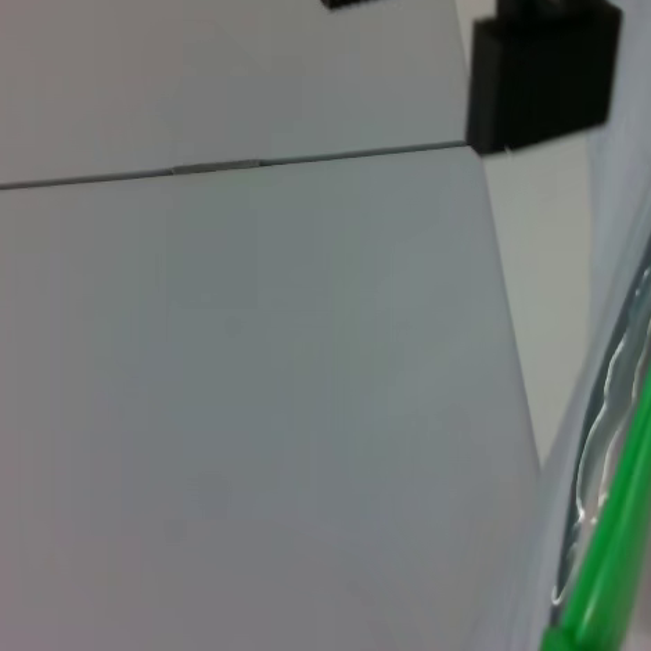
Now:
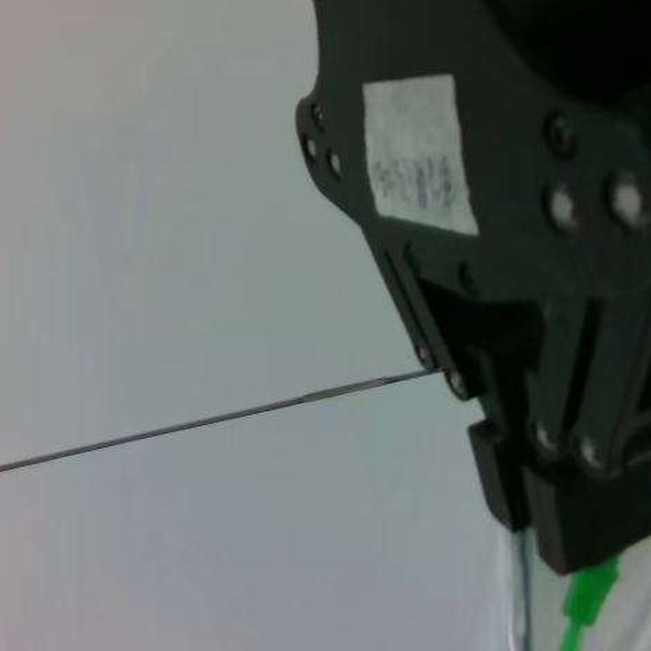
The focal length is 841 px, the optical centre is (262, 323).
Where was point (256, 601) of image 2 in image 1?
[99, 372]
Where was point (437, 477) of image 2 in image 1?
[299, 268]
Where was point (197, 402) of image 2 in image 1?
[54, 159]
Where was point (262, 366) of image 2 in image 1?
[131, 129]
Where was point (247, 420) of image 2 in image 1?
[108, 186]
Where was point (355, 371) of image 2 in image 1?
[230, 149]
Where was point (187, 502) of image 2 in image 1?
[34, 265]
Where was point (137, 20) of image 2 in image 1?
out of view
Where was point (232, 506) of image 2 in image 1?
[82, 274]
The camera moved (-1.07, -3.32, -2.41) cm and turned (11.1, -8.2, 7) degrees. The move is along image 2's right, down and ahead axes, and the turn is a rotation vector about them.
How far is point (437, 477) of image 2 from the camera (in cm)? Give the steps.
In image 1: (299, 268)
Lens distortion: small
With the camera's turn undone = (299, 268) rotated by (-11.1, 8.2, -7) degrees = (425, 420)
Parallax in y = 420 - 477 = -57 px
Pixels from centre = 420 - 323 = 97 px
Depth = (focal length × move down - pixels from centre × move ahead) / parallax = (841 × (-3.32) - 97 × (-2.41)) / (-57) = (-2792.12 - (-233.77)) / (-57) = -2558.35 / (-57) = 44.9 cm
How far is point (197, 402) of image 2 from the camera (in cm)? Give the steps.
In image 1: (54, 159)
Lens distortion: small
With the camera's turn undone = (54, 159) rotated by (-11.1, 8.2, -7) degrees = (173, 344)
Parallax in y = 344 - 402 = -58 px
Pixels from centre = 344 - 323 = 21 px
Depth = (focal length × move down - pixels from centre × move ahead) / parallax = (841 × (-3.32) - 21 × (-2.41)) / (-58) = (-2792.12 - (-50.61)) / (-58) = -2741.51 / (-58) = 47.3 cm
